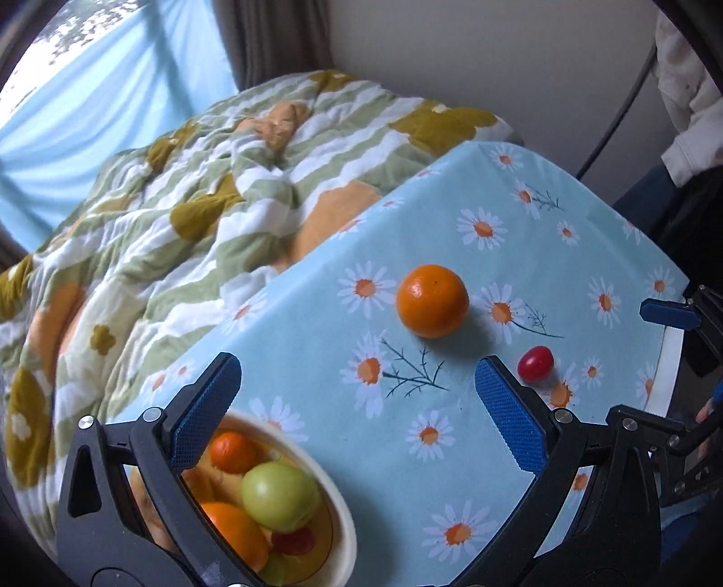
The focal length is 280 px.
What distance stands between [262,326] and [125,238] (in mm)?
576

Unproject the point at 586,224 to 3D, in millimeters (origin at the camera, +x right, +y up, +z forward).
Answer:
(314, 72, 286)

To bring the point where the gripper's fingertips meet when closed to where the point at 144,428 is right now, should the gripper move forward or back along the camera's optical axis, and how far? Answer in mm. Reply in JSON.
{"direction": "back", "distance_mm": 77}

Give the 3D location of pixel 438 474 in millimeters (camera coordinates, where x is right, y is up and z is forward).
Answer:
(63, -157, 173)

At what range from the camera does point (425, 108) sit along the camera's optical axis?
23.44 inches

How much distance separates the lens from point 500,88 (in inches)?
24.39

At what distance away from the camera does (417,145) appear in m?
0.541

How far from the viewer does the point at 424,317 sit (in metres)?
0.199

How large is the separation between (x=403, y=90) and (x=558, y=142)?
0.612 m

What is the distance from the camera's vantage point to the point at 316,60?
1.014m

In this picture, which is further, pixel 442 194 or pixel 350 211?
pixel 350 211

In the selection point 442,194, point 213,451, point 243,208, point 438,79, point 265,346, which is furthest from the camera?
point 438,79

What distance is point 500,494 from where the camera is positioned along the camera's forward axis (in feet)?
0.513

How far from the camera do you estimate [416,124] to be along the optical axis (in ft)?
1.882

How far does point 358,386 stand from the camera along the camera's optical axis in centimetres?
21.3

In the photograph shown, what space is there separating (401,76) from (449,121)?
0.538 metres

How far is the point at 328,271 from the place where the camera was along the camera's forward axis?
26.5 cm

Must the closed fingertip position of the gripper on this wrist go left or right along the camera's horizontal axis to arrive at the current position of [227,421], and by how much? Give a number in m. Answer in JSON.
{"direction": "left", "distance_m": 0.099}

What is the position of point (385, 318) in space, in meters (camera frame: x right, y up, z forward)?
(0.023, -0.036, 0.240)

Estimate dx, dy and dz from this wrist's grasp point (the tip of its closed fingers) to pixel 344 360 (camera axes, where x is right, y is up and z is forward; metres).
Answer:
(-0.012, -0.035, 0.093)

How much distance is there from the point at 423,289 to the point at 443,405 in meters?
0.098

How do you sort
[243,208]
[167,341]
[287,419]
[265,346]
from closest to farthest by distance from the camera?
[287,419], [265,346], [167,341], [243,208]

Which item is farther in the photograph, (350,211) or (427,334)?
(350,211)

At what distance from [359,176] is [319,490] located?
1.716 ft

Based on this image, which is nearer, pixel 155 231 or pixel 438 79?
pixel 155 231

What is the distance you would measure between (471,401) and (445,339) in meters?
0.059

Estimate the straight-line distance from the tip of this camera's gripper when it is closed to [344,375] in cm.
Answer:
9.9
